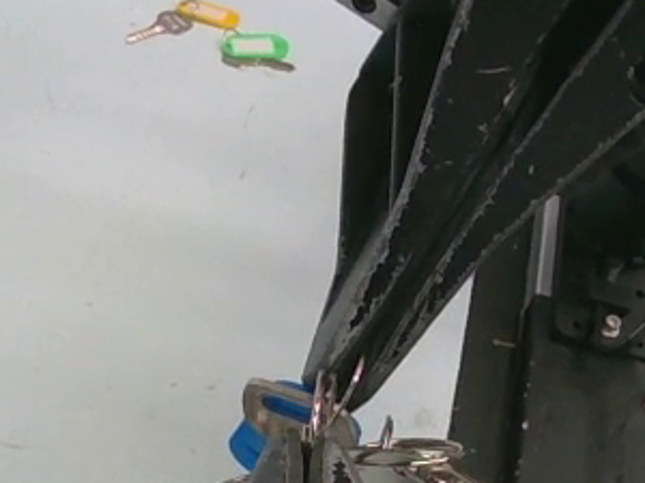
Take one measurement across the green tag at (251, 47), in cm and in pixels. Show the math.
Real span ≈ 5.0 cm
Edge pixels: (222, 47), (289, 47)
Span in pixels = 289 - 222 = 67 px
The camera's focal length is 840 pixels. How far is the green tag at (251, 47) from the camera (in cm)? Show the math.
Distance from the camera = focal length × real span / span in pixels = 840 × 5.0 / 67 = 62.7 cm
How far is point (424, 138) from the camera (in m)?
0.158
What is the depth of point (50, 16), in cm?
61.6
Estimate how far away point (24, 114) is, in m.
0.559
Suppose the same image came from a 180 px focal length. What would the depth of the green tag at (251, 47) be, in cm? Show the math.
Distance from the camera = focal length × real span / span in pixels = 180 × 5.0 / 67 = 13.4 cm
